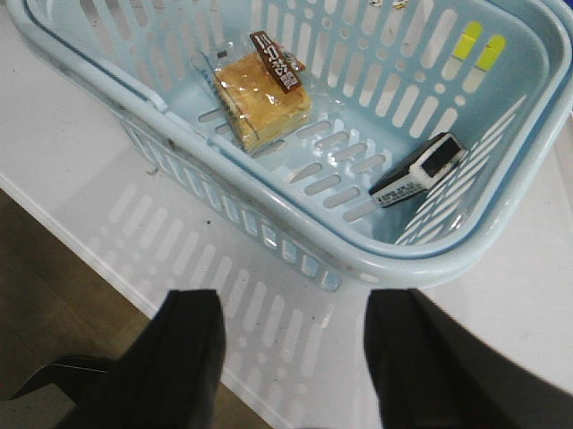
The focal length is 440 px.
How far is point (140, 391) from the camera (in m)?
0.077
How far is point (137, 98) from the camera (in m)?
0.233
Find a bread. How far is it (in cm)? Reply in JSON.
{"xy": [263, 113], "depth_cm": 39.8}
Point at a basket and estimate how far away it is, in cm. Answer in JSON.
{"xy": [474, 69], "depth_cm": 33.5}
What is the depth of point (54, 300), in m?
1.158
